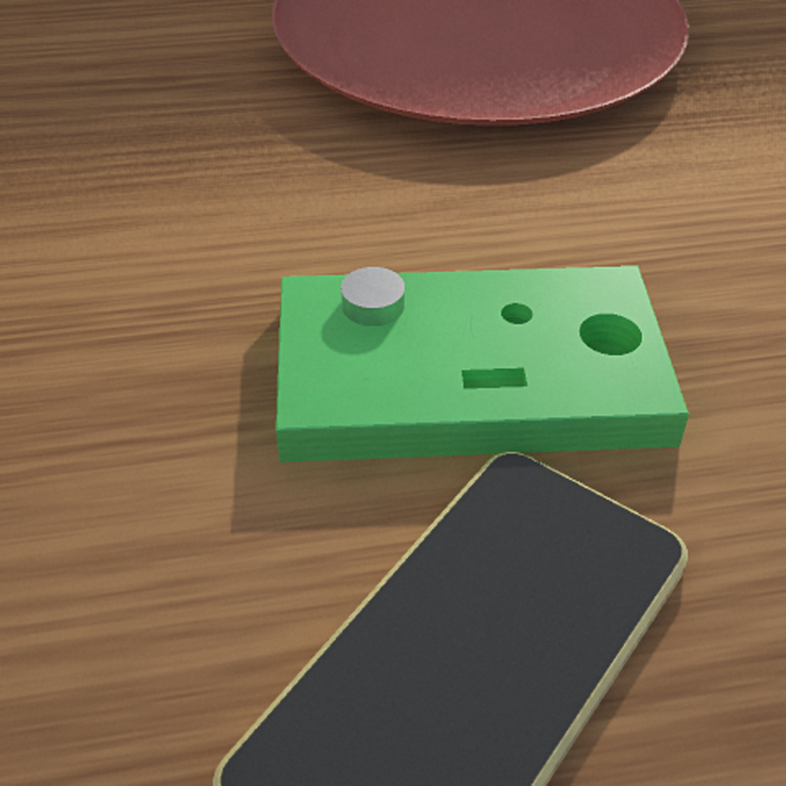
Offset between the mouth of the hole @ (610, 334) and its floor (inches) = 0.5 inches
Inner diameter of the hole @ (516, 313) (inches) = 0.4 inches
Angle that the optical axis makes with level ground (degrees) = 45°
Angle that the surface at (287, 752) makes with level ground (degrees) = 0°
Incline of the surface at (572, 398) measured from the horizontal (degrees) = 0°
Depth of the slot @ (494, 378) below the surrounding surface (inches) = 0.2 inches
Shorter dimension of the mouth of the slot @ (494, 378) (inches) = 0.3 inches
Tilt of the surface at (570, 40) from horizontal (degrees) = 0°
